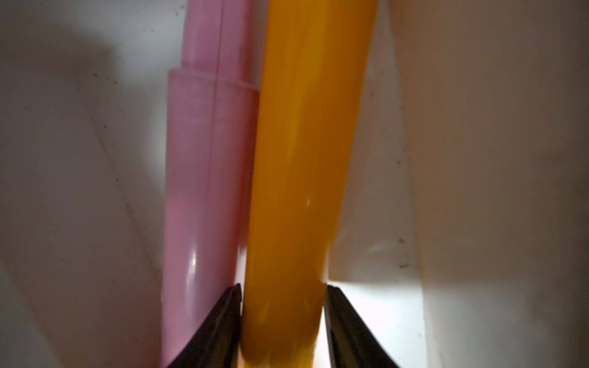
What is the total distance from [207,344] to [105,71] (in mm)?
131

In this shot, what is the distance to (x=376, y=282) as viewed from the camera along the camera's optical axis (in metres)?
0.109

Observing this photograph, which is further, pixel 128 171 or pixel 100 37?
pixel 128 171

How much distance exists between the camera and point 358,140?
94 millimetres

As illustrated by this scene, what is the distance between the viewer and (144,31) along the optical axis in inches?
3.99

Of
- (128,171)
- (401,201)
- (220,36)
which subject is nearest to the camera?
(220,36)

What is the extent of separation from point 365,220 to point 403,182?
25mm

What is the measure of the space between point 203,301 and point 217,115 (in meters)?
0.070

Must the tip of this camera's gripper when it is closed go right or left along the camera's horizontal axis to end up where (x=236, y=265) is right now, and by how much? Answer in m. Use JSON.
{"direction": "left", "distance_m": 0.023}

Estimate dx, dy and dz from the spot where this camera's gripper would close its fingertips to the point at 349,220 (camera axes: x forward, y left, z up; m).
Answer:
(0.010, -0.032, 0.032)

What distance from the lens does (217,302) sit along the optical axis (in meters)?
0.083

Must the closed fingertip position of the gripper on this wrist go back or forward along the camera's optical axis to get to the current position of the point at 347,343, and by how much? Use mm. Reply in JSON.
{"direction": "back", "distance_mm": 27}

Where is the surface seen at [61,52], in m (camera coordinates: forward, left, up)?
(0.095, 0.104, 0.055)

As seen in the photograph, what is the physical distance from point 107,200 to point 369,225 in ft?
0.470

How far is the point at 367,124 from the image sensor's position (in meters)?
0.091

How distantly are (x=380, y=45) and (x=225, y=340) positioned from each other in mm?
118

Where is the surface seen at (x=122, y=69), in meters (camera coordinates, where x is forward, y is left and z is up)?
(0.107, 0.085, 0.054)

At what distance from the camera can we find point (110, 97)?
11.1 cm

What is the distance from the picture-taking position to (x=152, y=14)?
98 millimetres

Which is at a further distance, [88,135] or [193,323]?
[88,135]

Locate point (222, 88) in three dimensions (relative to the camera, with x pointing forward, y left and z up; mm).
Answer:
(74, 23, 31)

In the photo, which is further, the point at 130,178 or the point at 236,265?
the point at 130,178

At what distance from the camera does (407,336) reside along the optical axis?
11.2 centimetres

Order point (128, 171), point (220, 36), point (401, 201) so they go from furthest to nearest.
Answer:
point (128, 171)
point (401, 201)
point (220, 36)

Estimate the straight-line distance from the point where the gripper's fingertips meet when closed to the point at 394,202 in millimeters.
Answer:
65

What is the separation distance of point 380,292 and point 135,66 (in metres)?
0.169

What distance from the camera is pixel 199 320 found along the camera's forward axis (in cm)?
8.7
